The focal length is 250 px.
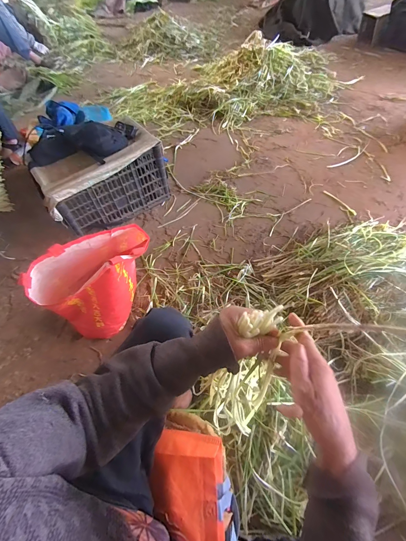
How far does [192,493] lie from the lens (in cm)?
46.8

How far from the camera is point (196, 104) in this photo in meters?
1.795

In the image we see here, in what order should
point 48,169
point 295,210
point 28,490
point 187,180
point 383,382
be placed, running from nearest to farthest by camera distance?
1. point 28,490
2. point 383,382
3. point 48,169
4. point 295,210
5. point 187,180

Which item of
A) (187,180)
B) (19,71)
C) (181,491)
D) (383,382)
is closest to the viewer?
(181,491)

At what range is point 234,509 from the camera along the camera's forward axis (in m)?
0.556

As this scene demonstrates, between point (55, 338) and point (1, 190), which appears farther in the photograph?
point (1, 190)

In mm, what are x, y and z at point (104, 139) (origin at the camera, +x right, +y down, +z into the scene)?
(-381, -506, 980)

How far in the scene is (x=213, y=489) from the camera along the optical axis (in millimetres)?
466

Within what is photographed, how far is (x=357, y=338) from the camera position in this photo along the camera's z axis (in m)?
0.827

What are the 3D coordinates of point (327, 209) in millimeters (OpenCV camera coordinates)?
(596, -292, 1218)

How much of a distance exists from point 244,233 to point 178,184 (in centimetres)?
46.2

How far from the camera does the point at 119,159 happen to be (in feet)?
3.384

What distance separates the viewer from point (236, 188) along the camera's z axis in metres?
1.312

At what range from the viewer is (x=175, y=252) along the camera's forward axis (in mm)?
1112

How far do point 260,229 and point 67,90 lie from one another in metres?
2.064

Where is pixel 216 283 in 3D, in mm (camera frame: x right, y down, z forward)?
(53, 53, 1011)

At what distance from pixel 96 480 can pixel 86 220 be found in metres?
0.950

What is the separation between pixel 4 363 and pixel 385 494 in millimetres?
1191

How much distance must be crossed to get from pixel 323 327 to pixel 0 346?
42.19 inches

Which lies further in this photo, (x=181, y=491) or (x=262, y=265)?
(x=262, y=265)

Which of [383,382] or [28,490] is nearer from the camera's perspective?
[28,490]

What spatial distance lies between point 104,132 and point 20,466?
3.390 feet

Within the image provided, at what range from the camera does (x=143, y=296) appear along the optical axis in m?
0.989
